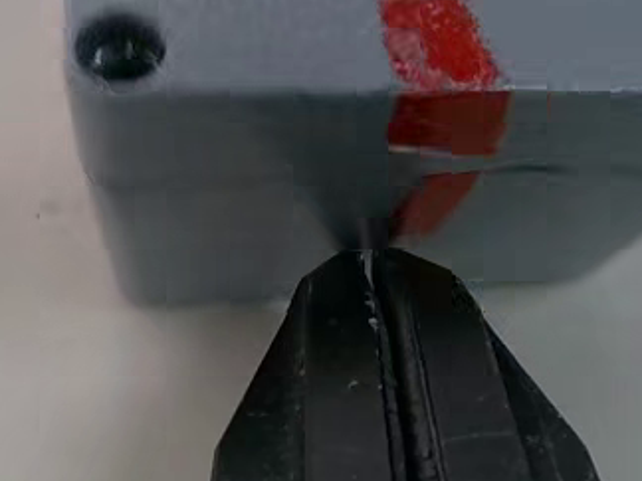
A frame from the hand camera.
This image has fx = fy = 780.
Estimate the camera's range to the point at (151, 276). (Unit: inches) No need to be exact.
Looks like 4 inches.
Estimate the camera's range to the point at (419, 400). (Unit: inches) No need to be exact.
Looks like 3 inches.
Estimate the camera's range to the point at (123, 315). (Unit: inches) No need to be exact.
Looks like 4 inches.
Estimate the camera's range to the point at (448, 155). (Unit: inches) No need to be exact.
Looks like 3 inches.
